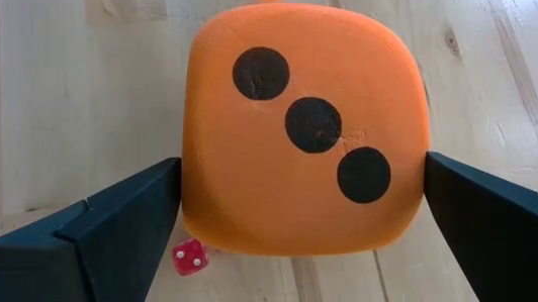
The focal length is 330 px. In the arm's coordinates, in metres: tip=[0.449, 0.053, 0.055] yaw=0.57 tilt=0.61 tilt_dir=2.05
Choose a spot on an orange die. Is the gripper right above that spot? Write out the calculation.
Orange die: at (303, 130)
Where the gripper would land: (310, 173)
Error right in the picture: about -0.004 m
Error up in the picture: about 0.012 m
Picture right, in the arm's axes = (cos(yaw), sin(yaw)) = (cos(0.57), sin(0.57)) = (0.842, 0.540)
Picture up, in the arm's axes = (-sin(yaw), cos(yaw)) = (-0.540, 0.842)
Move = error right * picture right + error up * picture up = -0.004 * (0.842, 0.540) + 0.012 * (-0.540, 0.842) = (-0.010, 0.008) m
New position = tip + move = (0.449, 0.053) + (-0.010, 0.008) = (0.439, 0.061) m
Length of the move = sqrt((-0.010)^2 + 0.008^2) = 0.013 m
Lined up (within 0.02 m)? 0.013 < 0.02, so yes
